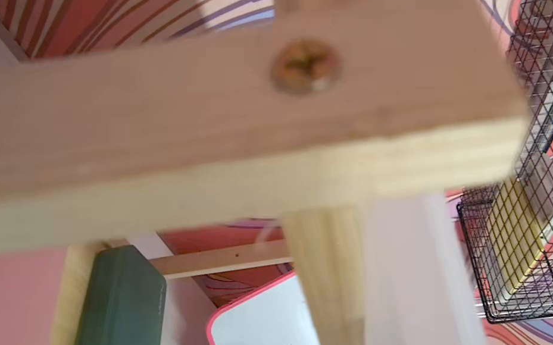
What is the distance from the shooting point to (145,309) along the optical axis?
0.331 m

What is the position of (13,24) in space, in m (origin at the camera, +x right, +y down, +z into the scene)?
(-0.196, -0.101, 0.346)

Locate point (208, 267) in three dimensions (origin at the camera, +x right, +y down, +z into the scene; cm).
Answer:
(-6.2, 8.7, 38.1)

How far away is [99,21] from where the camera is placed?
1.144ft

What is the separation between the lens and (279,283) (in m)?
0.482

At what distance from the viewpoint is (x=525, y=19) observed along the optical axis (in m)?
0.359

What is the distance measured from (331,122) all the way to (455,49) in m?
0.015

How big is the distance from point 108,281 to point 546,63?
412mm

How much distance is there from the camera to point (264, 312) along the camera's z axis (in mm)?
481

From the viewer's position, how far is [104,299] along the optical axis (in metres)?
0.300

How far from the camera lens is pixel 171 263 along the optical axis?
1.288ft

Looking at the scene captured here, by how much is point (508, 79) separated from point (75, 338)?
1.048 ft

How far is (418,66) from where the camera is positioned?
0.125 ft

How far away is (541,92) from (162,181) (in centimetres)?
42.9

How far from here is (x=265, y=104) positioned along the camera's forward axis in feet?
0.125

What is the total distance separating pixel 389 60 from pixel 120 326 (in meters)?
0.307

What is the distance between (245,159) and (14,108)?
0.026 m

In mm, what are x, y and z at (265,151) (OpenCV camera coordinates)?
(-1, -1, 35)
